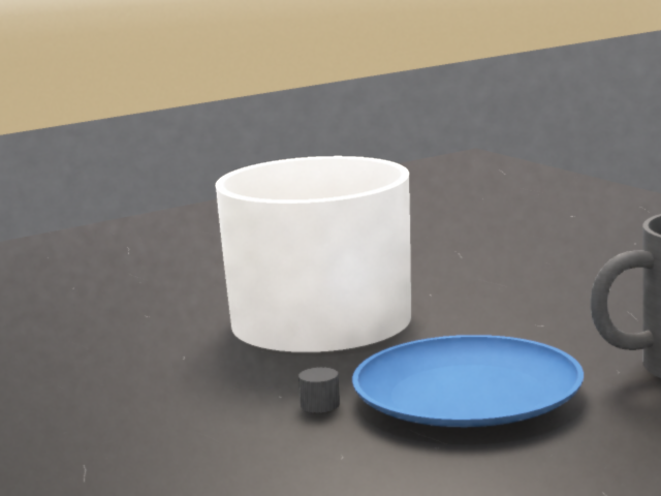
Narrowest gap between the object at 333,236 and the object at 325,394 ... 7.7 cm
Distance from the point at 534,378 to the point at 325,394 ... 12.6 cm
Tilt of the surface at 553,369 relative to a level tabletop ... 25°
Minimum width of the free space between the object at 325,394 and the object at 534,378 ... 0.8 cm
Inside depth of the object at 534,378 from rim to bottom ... 1.1 cm
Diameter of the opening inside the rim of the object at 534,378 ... 12.6 cm
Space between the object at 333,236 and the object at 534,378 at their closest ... 4.5 cm
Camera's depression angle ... 16°
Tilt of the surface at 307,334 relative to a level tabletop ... 88°
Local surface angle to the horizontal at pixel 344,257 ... 89°
